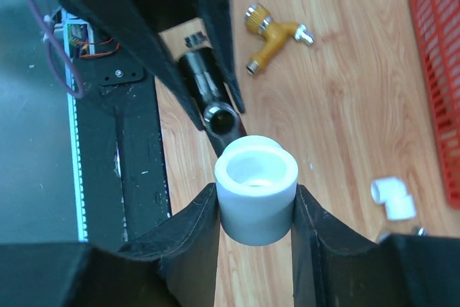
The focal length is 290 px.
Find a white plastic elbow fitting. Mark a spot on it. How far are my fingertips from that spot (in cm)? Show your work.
Where the fingertips would meet: pixel (243, 194), depth: about 14.9 cm
White plastic elbow fitting: pixel (388, 190), depth: about 39.2 cm
Ahead = object depth - fingertip depth = 39.2 - 14.9 = 24.3 cm
Right of the fingertips: about 18.9 cm
Down from the fingertips: about 2.5 cm
Distance = sqrt(ahead^2 + right^2 + down^2) = sqrt(24.3^2 + 18.9^2 + 2.5^2) = 30.9 cm
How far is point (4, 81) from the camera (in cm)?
42.6
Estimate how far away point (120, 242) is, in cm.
39.8
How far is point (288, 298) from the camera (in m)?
0.40
